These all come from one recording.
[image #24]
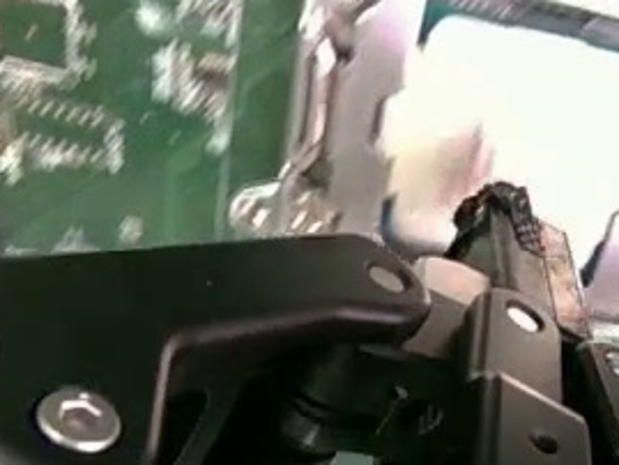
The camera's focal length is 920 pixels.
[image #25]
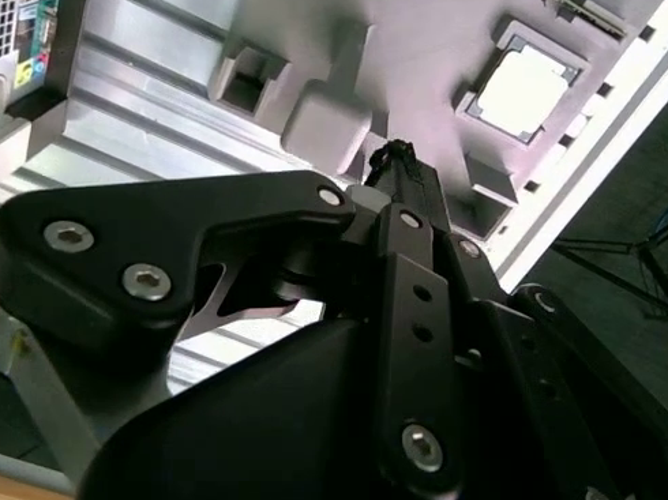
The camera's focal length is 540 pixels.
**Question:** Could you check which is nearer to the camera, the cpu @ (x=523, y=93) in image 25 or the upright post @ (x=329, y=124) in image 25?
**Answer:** the upright post

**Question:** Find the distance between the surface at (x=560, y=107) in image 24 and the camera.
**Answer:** 15.8 cm

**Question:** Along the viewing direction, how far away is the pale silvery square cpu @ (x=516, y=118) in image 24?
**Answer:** 16.0 cm

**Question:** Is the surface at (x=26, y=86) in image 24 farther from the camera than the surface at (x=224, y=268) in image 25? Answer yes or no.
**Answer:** yes

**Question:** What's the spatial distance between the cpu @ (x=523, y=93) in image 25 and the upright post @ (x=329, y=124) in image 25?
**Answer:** 16.4 cm

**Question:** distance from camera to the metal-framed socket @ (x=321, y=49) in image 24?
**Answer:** 16.6 cm

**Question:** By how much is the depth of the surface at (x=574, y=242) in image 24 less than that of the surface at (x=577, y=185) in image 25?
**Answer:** 19.8 cm

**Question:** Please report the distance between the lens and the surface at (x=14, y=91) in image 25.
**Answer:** 31.4 cm

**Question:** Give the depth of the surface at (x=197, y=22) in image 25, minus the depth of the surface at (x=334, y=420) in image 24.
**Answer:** 21.7 cm

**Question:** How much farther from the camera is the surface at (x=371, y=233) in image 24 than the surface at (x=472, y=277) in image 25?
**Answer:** 6.2 cm

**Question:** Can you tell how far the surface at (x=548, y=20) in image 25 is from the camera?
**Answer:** 30.0 cm

